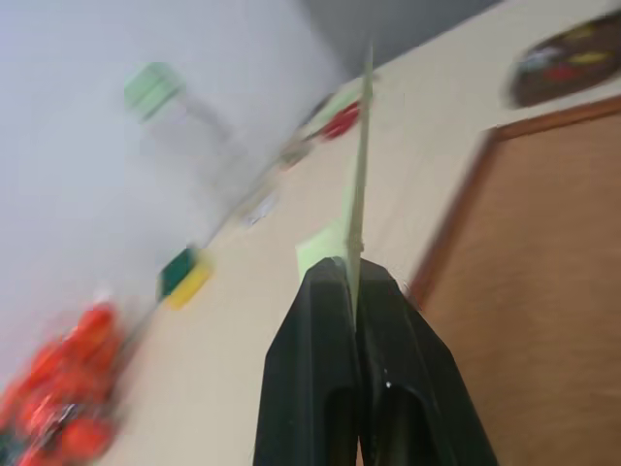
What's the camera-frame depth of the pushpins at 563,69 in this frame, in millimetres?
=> Around 336 mm
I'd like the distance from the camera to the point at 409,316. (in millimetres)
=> Around 71 mm
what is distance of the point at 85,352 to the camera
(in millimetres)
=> Around 514 mm
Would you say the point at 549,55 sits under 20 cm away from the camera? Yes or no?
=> No
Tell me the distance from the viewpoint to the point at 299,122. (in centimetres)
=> Around 88.5 cm
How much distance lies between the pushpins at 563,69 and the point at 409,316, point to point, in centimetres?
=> Around 37.5 cm
